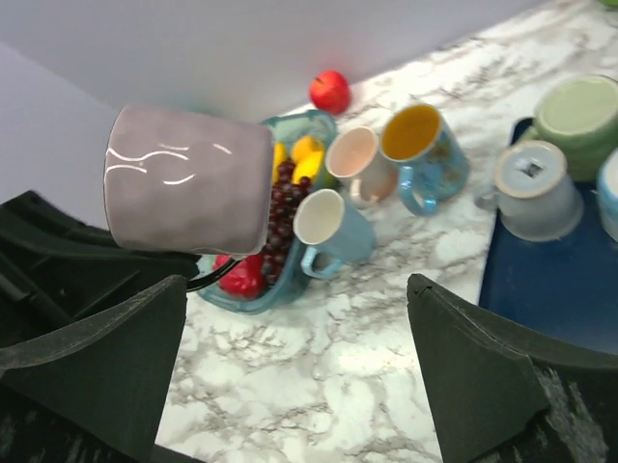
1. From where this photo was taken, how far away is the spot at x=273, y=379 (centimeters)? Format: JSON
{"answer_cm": 59.8}
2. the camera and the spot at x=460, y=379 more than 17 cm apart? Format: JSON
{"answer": false}
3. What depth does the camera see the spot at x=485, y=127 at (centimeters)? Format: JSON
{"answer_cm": 54.3}
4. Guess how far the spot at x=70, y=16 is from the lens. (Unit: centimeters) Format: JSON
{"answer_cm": 70.0}
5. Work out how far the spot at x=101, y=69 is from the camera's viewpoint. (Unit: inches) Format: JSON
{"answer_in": 32.2}
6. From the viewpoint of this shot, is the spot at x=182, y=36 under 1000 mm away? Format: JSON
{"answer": true}
